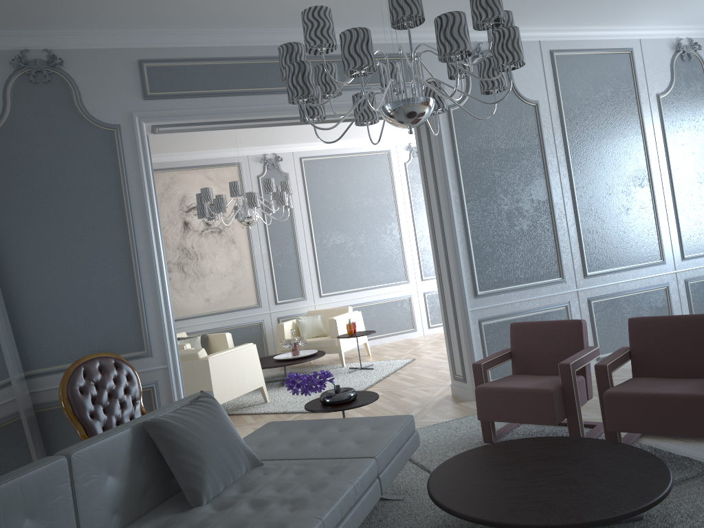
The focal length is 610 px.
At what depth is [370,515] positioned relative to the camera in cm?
270

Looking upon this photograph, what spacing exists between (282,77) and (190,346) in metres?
4.33

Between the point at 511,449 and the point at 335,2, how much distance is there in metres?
2.78

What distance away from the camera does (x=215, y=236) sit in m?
7.50

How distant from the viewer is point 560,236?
4788 mm

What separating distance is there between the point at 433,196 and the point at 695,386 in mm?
2333

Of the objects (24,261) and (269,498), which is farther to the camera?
(24,261)

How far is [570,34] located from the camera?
4932mm

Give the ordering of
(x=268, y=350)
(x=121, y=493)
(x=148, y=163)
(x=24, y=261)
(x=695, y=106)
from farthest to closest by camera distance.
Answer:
(x=268, y=350) → (x=695, y=106) → (x=148, y=163) → (x=24, y=261) → (x=121, y=493)

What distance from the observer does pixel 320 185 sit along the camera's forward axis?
7986mm

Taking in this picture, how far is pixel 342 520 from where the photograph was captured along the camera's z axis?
2021 millimetres

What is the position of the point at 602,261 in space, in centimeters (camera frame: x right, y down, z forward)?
(202, 7, 491)

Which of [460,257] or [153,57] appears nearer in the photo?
[153,57]

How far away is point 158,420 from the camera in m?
2.18

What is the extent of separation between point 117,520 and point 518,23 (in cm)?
421

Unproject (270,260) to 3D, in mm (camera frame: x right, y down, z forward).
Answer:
(-1029, 87, 7701)

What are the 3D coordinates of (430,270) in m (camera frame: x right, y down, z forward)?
(1.09, 0.24, 8.43)

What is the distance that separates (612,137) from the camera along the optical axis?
5.02 metres

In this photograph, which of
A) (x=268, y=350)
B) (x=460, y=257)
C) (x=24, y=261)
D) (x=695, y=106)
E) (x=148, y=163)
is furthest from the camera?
(x=268, y=350)

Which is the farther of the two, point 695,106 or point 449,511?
point 695,106

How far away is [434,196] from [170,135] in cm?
324

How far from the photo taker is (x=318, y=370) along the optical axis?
264 inches

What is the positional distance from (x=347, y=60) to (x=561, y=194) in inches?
126
